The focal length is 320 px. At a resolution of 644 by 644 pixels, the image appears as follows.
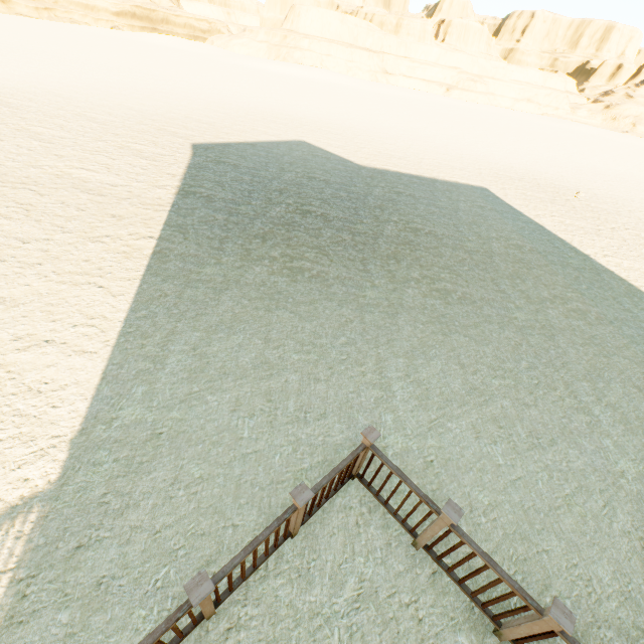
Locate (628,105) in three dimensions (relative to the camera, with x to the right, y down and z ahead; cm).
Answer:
(6869, -4861, 7219)

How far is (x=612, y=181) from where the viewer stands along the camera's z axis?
2403cm

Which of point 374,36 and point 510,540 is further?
point 374,36

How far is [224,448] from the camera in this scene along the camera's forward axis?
13.8ft

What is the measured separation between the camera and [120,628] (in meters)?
2.85

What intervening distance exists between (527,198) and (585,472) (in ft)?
51.7

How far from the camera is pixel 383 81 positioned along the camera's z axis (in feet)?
222

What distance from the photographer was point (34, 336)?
5086 millimetres

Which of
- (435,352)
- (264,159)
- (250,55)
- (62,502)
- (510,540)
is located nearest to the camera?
(62,502)

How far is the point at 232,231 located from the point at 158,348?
4506 millimetres

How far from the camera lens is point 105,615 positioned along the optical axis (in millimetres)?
2891

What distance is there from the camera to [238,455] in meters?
4.17

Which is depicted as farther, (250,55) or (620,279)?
(250,55)

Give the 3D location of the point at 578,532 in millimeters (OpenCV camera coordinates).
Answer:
(3259, 2683, 4098)

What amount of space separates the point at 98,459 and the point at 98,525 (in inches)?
30.3

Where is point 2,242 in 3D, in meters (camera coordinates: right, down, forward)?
(-6.75, -1.69, 6.80)

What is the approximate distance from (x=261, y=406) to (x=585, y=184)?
2701cm

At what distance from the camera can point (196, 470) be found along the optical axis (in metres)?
3.95

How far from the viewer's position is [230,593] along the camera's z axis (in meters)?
3.03

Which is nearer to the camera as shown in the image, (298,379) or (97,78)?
(298,379)

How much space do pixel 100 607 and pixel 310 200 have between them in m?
11.0

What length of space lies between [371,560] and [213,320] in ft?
14.6

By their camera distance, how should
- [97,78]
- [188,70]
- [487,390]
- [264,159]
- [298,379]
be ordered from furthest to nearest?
[188,70] → [97,78] → [264,159] → [487,390] → [298,379]
